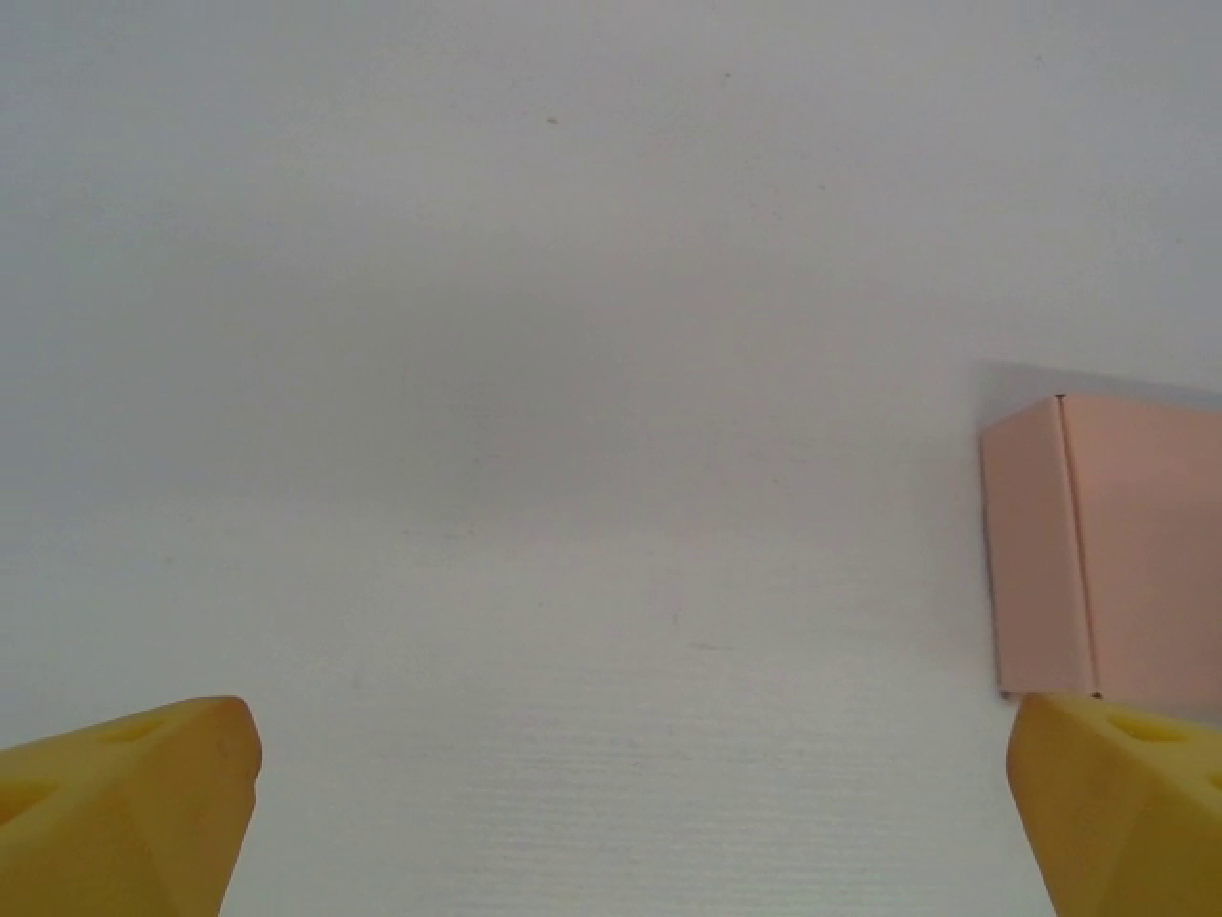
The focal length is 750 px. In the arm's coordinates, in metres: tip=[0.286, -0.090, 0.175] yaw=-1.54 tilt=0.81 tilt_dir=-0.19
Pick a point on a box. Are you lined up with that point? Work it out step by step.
Box: at (1100, 486)
Going straight down, the gripper lands at: (509, 721)
Error right in the picture ≈ 0.184 m
Error up in the picture ≈ 0.072 m
Picture right, in the arm's axes = (cos(yaw), sin(yaw)) = (cos(-1.54), sin(-1.54)) = (0.031, -1.000)
Picture up, in the arm's axes = (-sin(yaw), cos(yaw)) = (1.000, 0.031)
Move = error right × picture right + error up × picture up = 0.184 × (0.031, -1.000) + 0.072 × (1.000, 0.031) = (0.078, -0.182) m
New position = tip + move = (0.286, -0.090) + (0.078, -0.182) = (0.364, -0.272) m
Length of the move = √(0.078² + (-0.182)²) = 0.198 m
Lined up (within 0.02 m)? 0.198 ≥ 0.02, so no
